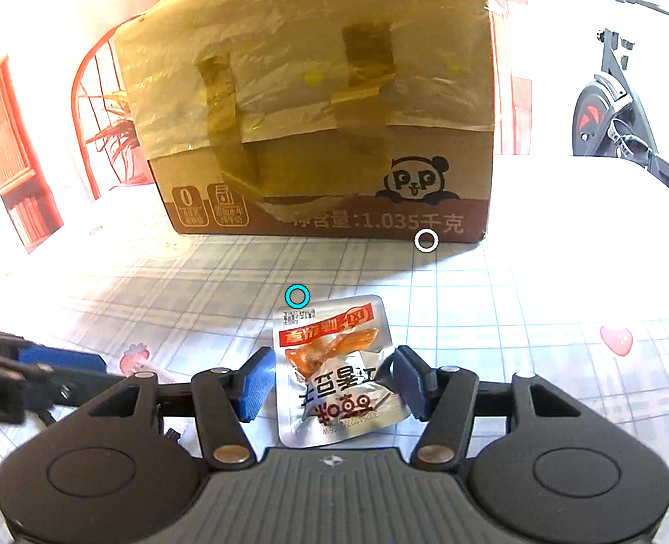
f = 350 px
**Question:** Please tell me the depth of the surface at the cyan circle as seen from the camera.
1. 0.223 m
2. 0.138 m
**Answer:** 1.

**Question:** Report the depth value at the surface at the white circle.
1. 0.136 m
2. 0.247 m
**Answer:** 2.

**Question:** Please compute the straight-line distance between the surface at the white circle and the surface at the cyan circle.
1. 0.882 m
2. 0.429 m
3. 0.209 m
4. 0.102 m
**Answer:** 4.

